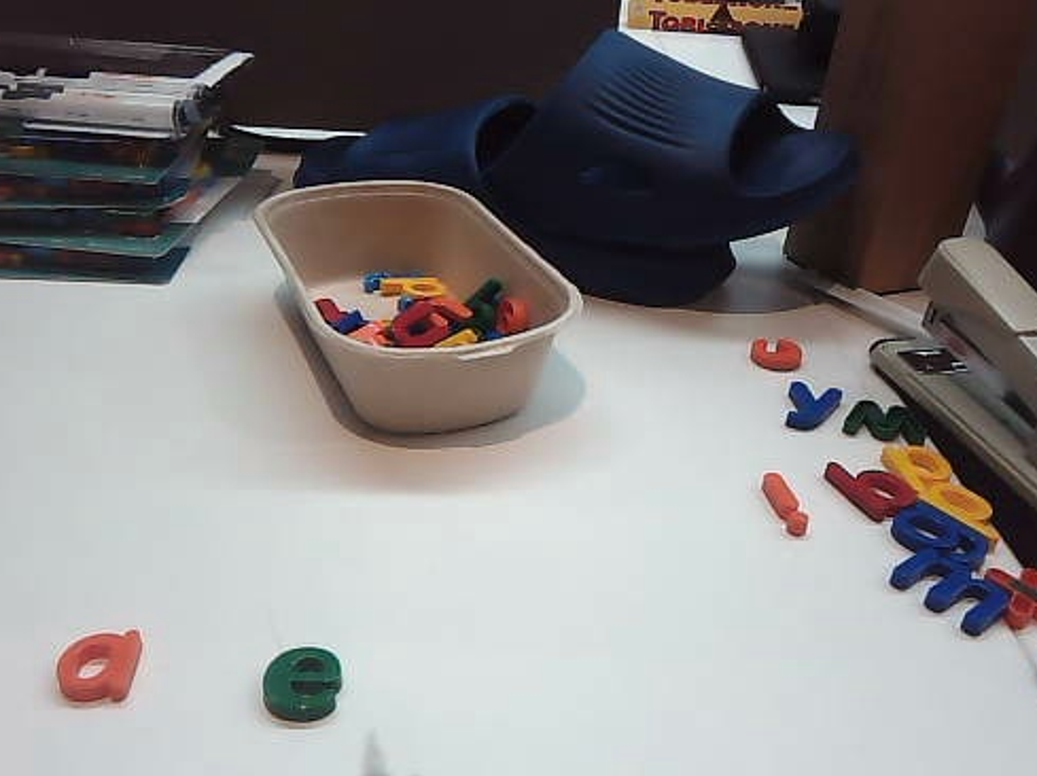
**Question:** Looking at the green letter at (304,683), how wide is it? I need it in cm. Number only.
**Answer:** 2.3

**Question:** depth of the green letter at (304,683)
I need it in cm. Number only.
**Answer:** 27.9

